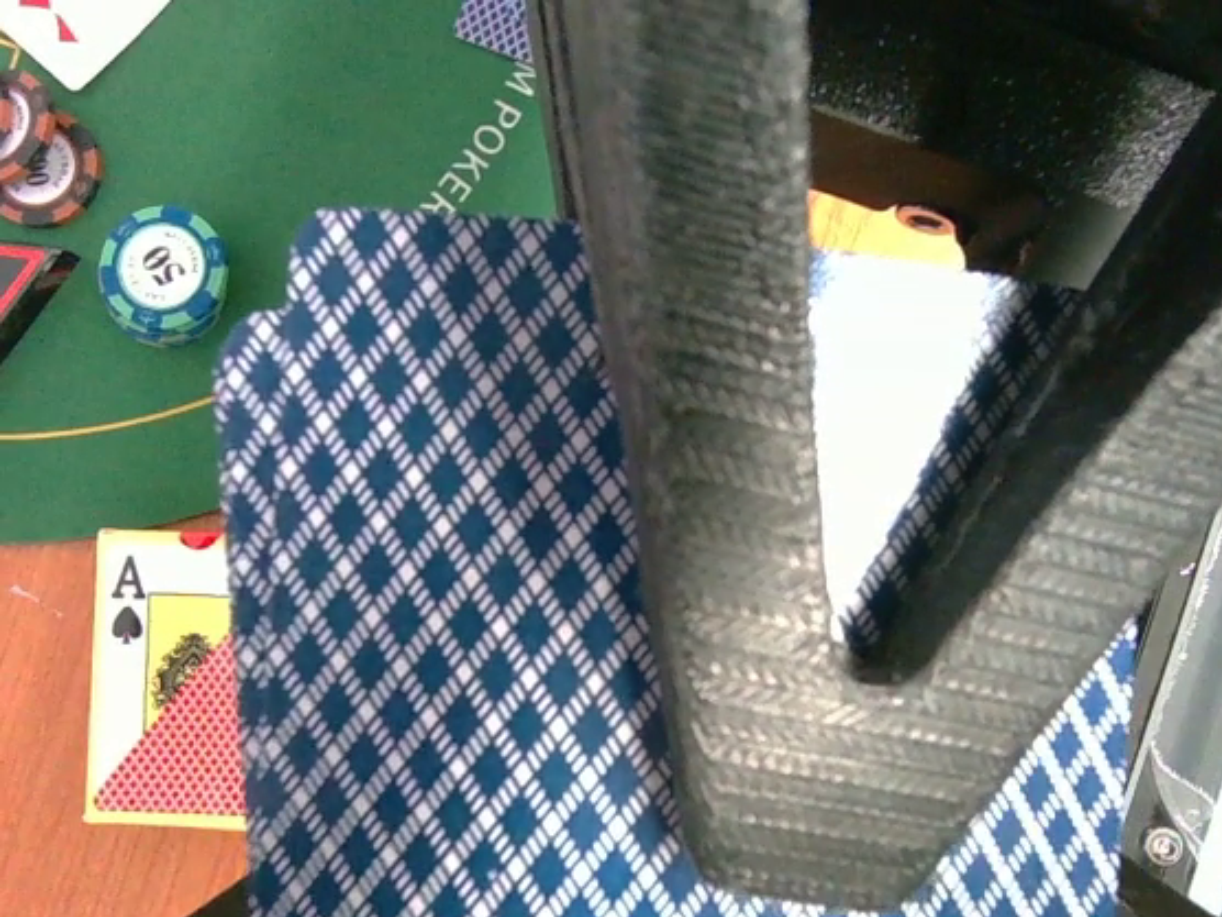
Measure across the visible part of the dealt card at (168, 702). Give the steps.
Real span ≈ 9.0 cm
Edge pixels: (163, 823), (177, 533)
Span in the image = √((177 − 163)² + (823 − 533)²) = 290 px
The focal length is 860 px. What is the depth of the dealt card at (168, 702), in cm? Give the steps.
Distance from the camera = focal length × real span / span in the image = 860 × 9.0 / 290 = 26.7 cm
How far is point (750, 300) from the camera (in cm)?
4.4
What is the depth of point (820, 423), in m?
0.057
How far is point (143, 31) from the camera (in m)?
0.290
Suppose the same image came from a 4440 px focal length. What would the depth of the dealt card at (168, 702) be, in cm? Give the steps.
Distance from the camera = focal length × real span / span in the image = 4440 × 9.0 / 290 = 137.8 cm
